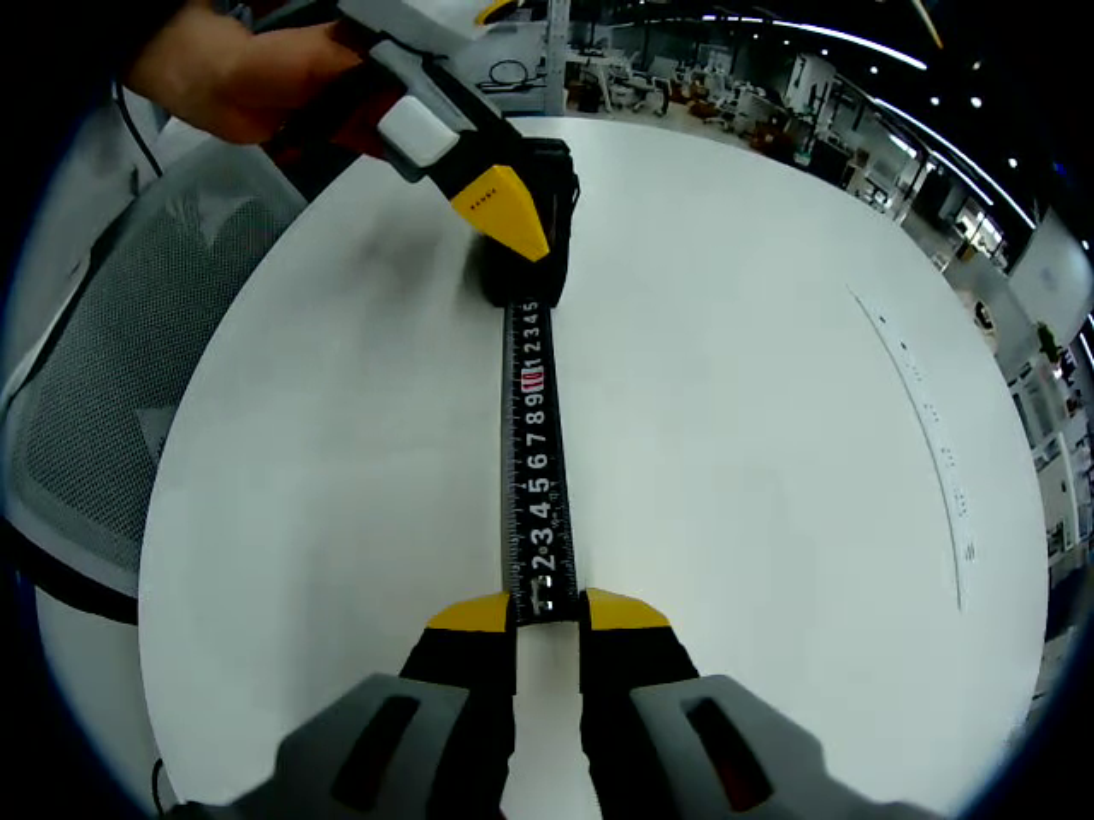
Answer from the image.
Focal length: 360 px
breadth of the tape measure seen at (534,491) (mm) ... 22
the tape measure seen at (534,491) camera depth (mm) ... 130
